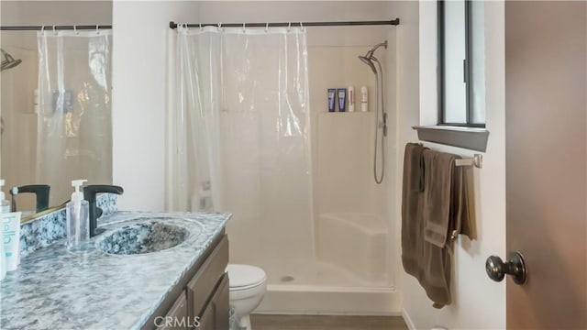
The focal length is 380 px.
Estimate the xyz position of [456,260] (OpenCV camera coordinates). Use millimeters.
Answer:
(724, 426, 1703)

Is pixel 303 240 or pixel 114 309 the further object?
pixel 303 240

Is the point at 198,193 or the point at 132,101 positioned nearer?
the point at 132,101

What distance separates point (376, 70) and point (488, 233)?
196cm

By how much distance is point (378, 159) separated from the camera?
3082 millimetres

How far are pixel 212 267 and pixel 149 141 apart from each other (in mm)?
1131

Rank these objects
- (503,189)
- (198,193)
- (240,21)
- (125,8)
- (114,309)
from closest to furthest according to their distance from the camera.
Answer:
(114,309)
(503,189)
(125,8)
(198,193)
(240,21)

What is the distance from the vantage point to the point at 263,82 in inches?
103

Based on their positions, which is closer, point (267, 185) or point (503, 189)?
point (503, 189)

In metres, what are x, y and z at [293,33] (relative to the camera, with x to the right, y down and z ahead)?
(0.00, -0.89, 2.58)

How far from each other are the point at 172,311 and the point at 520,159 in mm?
900

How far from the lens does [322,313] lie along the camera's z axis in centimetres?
264

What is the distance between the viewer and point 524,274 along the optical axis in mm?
761

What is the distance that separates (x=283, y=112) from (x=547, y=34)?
2030mm

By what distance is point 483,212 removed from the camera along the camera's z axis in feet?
4.66

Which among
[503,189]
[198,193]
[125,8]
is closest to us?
[503,189]

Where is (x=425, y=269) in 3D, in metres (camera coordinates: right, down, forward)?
(0.64, 0.50, 1.85)

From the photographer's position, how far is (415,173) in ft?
6.43

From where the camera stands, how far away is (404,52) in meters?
2.46

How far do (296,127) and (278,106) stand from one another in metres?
0.19

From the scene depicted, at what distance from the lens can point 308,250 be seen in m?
2.79

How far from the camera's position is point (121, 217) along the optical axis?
1.70 m

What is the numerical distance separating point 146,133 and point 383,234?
1755 mm
